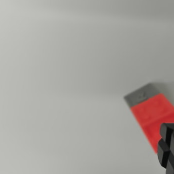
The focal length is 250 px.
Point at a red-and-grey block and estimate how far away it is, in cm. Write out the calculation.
Location: (152, 110)
Endpoints: (139, 124), (173, 105)
Span in the image = √((173 − 139)² + (124 − 105)²) = 39 px
True span ≈ 5.4 cm
Distance from the camera = focal length × true span ÷ span in the image = 250 × 5.4 ÷ 39 = 34.6 cm
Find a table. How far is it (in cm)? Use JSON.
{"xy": [26, 41], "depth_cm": 43.0}
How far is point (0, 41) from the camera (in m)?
0.430
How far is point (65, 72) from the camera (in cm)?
44.6
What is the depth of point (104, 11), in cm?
41.6
